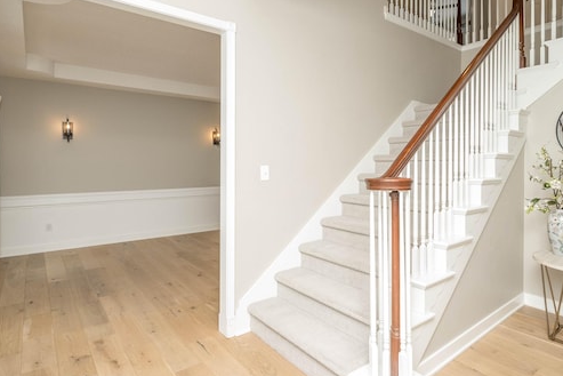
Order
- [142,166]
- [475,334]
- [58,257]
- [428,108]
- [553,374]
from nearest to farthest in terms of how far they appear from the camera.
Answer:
1. [553,374]
2. [475,334]
3. [428,108]
4. [58,257]
5. [142,166]

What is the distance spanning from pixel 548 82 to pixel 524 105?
26cm

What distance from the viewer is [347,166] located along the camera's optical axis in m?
3.27

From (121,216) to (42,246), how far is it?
1.04 meters

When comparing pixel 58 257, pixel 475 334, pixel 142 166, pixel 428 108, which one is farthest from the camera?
pixel 142 166

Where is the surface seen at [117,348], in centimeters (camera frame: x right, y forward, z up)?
(-112, 254, -109)

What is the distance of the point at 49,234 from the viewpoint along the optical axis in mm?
5217

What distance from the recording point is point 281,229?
286 centimetres

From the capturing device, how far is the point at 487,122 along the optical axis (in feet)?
8.68

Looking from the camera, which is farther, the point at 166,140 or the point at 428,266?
the point at 166,140

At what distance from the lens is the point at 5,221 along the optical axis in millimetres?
4939

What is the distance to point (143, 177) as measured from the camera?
233 inches

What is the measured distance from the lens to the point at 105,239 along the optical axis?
560cm

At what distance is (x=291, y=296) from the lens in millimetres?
2693

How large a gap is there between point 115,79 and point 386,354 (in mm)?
5058

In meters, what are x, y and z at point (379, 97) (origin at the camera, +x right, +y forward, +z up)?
(1.04, 3.51, 0.95)

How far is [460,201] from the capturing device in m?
2.42

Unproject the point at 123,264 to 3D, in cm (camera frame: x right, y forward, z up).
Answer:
(-193, 451, -93)

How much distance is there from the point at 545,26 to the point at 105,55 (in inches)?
203

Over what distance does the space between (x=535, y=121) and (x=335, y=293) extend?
94.8 inches

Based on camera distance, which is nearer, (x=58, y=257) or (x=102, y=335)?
(x=102, y=335)

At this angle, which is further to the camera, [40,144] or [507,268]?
[40,144]

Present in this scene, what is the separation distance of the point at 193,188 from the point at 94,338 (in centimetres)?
387
